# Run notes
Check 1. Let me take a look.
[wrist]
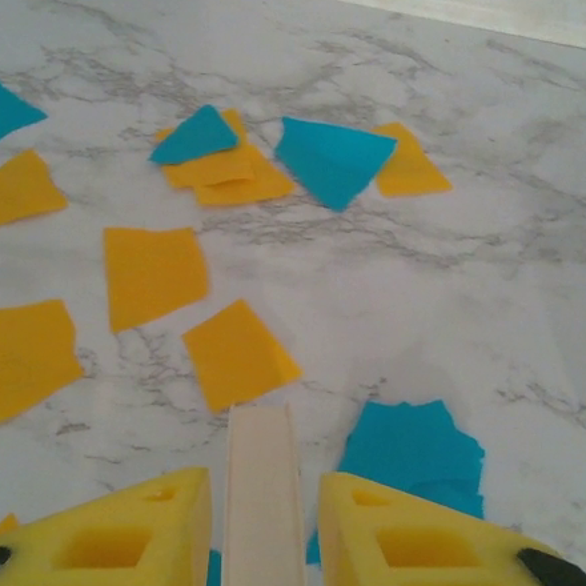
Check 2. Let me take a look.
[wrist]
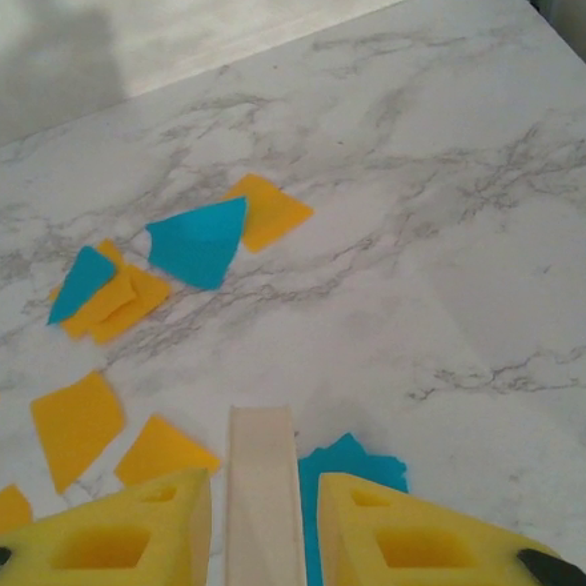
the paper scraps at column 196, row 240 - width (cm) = 7
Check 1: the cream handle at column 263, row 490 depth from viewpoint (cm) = 9
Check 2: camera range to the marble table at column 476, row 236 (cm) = 32
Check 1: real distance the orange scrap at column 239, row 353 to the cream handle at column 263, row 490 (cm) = 19
